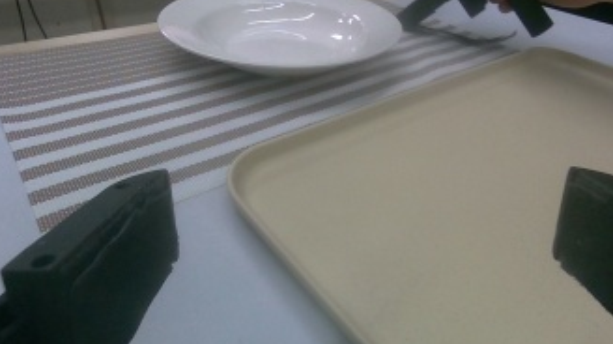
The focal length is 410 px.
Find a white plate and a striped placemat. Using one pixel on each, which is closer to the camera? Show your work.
White plate: at (288, 30), depth ≈ 41.9 cm
Striped placemat: at (118, 107), depth ≈ 28.9 cm
Depths: 28.9 < 41.9
Answer: striped placemat
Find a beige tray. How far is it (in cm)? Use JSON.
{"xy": [399, 199], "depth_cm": 22.9}
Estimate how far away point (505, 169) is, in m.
0.259
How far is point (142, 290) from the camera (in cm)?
7.6
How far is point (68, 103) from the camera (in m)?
0.289
